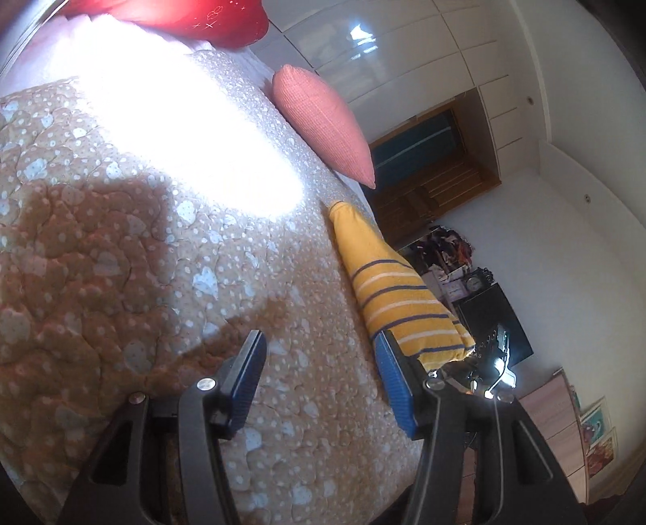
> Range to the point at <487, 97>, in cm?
About 165.4 cm from the camera.
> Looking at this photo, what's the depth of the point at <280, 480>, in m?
Roughly 0.089 m.
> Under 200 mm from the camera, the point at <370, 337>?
No
